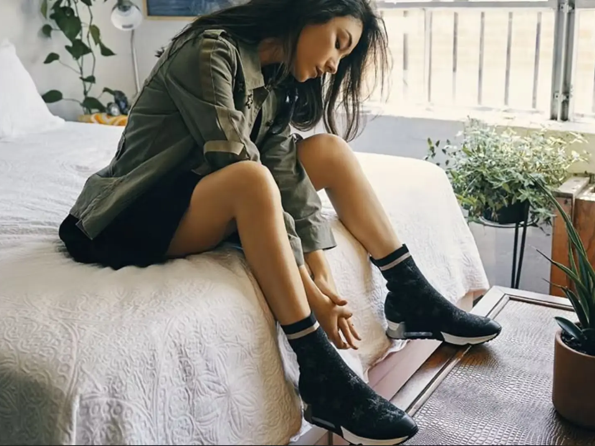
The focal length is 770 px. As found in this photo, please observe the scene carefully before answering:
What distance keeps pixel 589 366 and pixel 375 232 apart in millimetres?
498

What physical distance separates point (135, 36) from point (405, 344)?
2.30 meters

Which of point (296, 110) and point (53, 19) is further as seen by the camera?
point (53, 19)

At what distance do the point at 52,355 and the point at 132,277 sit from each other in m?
0.26

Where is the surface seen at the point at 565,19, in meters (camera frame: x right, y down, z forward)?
(0.87, -0.66, 2.49)

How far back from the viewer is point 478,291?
2.07m

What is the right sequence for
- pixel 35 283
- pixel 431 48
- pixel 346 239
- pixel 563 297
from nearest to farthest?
pixel 35 283 < pixel 346 239 < pixel 563 297 < pixel 431 48

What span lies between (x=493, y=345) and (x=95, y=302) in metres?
0.91

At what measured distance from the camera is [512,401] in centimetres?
148

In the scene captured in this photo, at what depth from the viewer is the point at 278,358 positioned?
130 cm

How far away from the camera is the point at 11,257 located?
1.44m

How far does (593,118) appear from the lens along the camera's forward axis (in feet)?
8.53

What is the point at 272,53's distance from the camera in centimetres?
161

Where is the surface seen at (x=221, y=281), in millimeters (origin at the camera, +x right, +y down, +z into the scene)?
(-128, 99, 1296)

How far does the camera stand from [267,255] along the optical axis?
4.30 feet

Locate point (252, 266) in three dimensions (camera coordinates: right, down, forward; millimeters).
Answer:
(-79, 77, 1340)

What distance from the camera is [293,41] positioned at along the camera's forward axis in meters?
1.57

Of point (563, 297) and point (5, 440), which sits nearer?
point (5, 440)

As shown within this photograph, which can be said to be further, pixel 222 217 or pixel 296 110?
pixel 296 110

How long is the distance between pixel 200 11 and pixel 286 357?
2.24m

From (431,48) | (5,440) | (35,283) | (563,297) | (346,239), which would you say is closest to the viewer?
(5,440)

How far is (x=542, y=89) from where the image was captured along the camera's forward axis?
107 inches

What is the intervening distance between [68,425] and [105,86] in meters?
2.56
